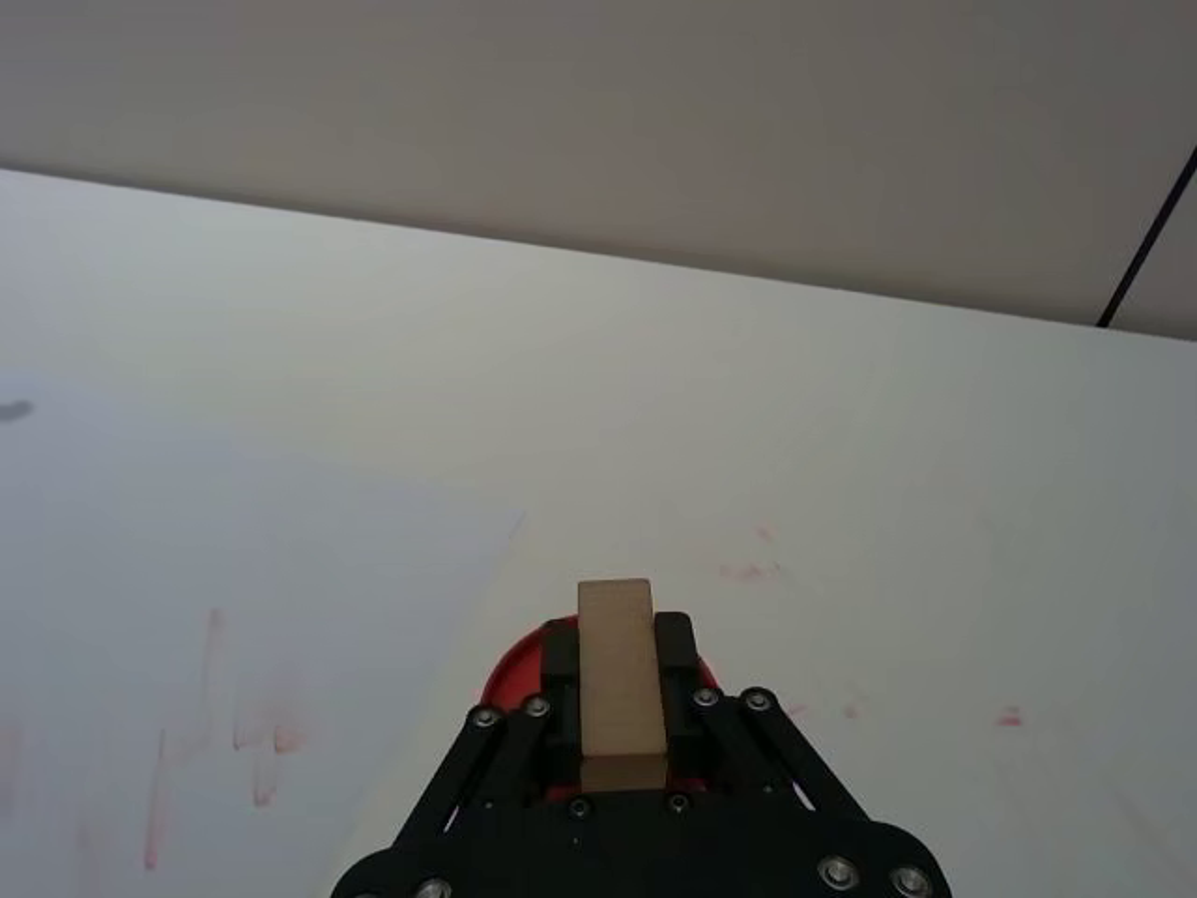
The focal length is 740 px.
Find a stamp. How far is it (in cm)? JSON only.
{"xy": [616, 687], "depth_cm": 14.9}
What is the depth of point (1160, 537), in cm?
25.7
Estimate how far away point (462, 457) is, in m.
0.272
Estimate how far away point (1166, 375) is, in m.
0.320
